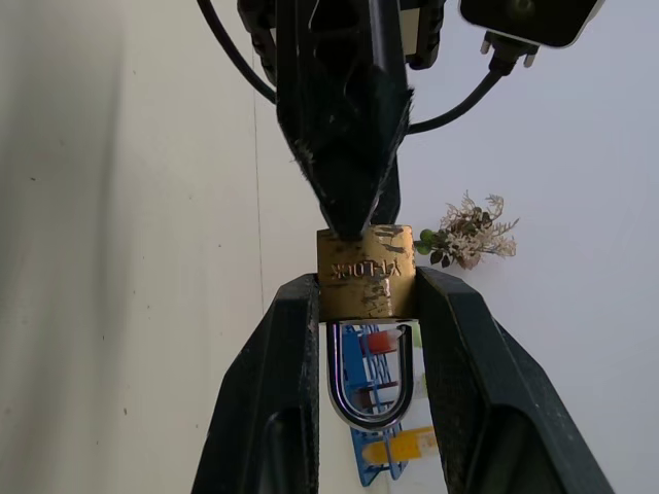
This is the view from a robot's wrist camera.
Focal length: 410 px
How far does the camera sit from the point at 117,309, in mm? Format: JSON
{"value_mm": 212}
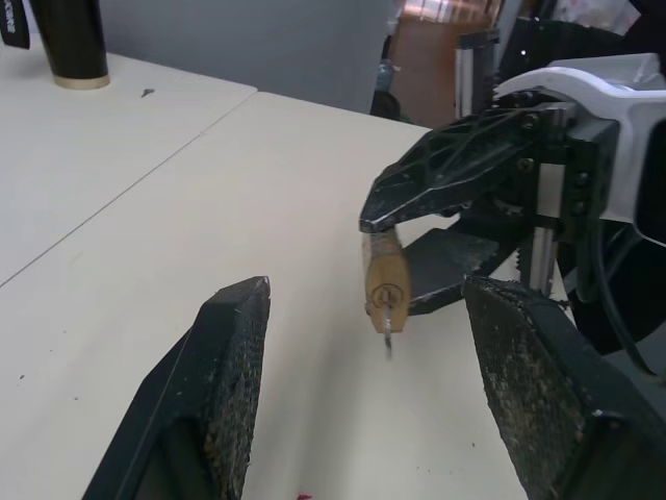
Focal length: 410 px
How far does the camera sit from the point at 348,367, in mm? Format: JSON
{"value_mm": 243}
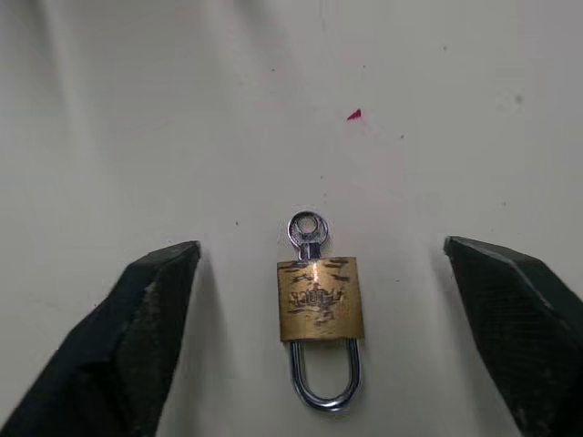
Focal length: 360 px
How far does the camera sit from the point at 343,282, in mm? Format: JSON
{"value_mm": 101}
